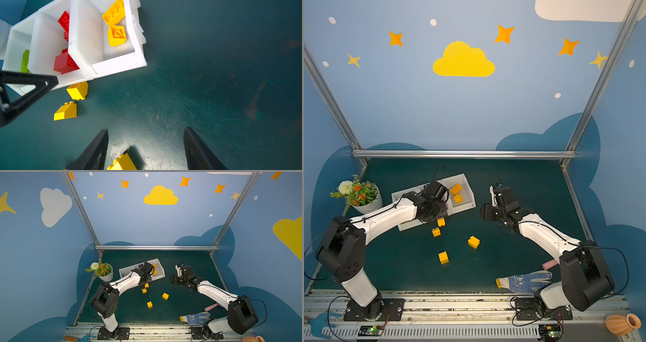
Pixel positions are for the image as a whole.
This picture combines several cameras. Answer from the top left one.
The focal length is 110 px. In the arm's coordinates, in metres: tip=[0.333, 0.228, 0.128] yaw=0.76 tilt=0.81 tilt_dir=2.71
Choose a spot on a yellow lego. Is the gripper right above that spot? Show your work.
Yellow lego: pixel (122, 167)
Where the gripper would land: (163, 118)
Error right in the image: about -0.065 m
Error up in the image: about -0.068 m
Image right, in the arm's axes = (cos(yaw), sin(yaw)) = (cos(0.76), sin(0.76)) = (0.725, 0.689)
Image up, in the arm's axes = (-sin(yaw), cos(yaw)) = (-0.689, 0.725)
Move = error right * image right + error up * image up = -0.065 * (0.725, 0.689) + (-0.068) * (-0.689, 0.725) = (0.000, -0.094) m
New position = tip + move = (0.333, 0.228) + (0.000, -0.094) = (0.333, 0.134) m
Length of the move = sqrt(0.000^2 + (-0.094)^2) = 0.094 m
Lined up (within 0.02 m)? 0.094 >= 0.02, so no
